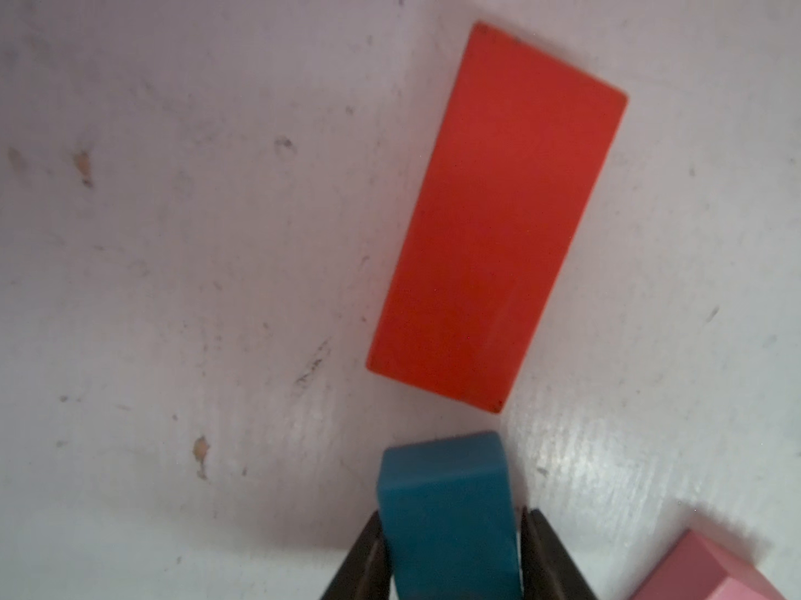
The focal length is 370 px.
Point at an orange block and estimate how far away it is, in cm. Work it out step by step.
Location: (530, 121)
Opposite edges: (420, 194), (568, 246)
Apparent size = sqrt((568 - 420)**2 + (246 - 194)**2) = 157 px
True size ~ 2.9 cm
Distance from the camera = focal length * true size / apparent size = 370 * 2.9 / 157 = 6.8 cm
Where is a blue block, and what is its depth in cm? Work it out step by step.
Location: (446, 512)
Opposite edges: (392, 560), (516, 543)
Apparent size = sqrt((516 - 392)**2 + (560 - 543)**2) = 125 px
True size ~ 2.9 cm
Distance from the camera = focal length * true size / apparent size = 370 * 2.9 / 125 = 8.6 cm
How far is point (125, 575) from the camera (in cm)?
9.6
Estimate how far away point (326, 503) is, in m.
0.10
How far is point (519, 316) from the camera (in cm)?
7.2
